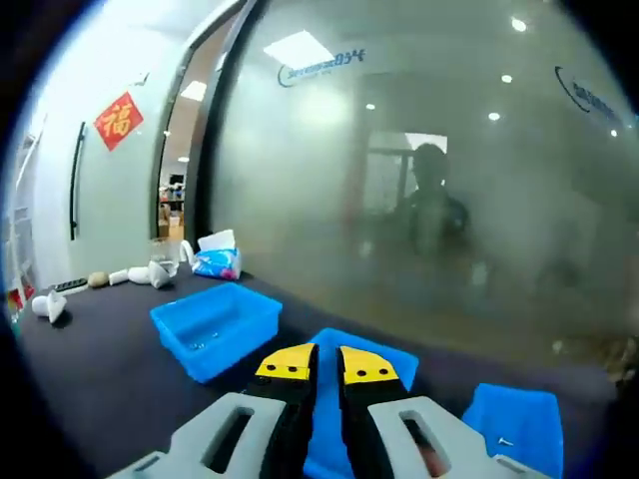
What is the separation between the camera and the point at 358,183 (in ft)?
1.165

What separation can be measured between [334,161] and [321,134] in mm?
69

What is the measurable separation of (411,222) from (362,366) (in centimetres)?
27.9

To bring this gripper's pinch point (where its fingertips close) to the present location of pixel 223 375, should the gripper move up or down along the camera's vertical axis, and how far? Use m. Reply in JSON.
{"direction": "down", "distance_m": 0.099}

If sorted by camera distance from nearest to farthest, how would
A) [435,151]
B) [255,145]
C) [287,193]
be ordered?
1. [435,151]
2. [287,193]
3. [255,145]

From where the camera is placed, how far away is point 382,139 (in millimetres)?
319

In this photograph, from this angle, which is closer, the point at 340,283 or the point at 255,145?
the point at 340,283

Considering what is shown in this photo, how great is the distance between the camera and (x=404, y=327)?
0.346 m

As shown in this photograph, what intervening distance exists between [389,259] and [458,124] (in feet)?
0.849

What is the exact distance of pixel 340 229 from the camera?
38.8cm

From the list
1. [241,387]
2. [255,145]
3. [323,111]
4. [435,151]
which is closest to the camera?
[241,387]

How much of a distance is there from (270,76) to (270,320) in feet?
2.001

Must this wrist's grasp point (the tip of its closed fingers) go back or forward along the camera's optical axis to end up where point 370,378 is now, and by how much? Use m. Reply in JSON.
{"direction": "back", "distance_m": 0.056}

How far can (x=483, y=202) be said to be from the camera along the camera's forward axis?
0.250 metres

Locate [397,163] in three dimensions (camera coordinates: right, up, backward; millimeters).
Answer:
(112, 136, -314)

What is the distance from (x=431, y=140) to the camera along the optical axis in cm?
27.7

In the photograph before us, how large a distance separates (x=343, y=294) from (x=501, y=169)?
361 mm

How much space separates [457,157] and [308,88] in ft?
1.148

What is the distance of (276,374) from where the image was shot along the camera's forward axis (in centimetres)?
7.3

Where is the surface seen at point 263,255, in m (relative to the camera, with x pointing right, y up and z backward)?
(-0.167, -0.023, -0.516)

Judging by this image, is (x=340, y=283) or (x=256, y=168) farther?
(x=256, y=168)

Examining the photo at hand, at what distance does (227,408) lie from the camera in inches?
1.87

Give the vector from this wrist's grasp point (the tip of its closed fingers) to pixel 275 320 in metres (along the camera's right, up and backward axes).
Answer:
(-0.090, -0.052, -0.159)

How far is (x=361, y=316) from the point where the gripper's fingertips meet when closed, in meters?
0.282

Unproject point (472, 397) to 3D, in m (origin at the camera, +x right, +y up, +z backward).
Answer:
(0.146, -0.154, -0.136)

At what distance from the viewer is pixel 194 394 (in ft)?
0.501

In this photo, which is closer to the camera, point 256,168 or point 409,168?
point 409,168
